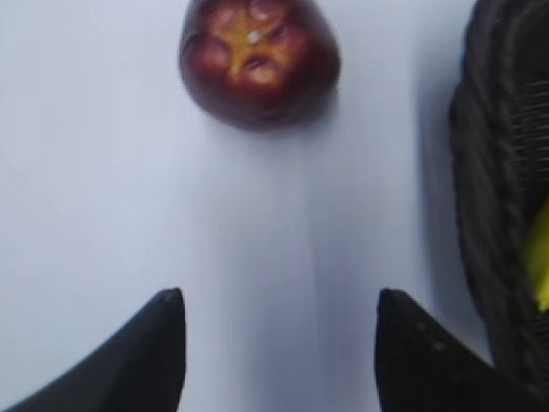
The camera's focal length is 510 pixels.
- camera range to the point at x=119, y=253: 27.6 cm.
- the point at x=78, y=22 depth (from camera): 25.5 cm.
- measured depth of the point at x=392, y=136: 26.4 cm.
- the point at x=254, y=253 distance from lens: 27.6 cm.
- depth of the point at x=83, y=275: 27.8 cm.
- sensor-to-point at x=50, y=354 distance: 28.7 cm.
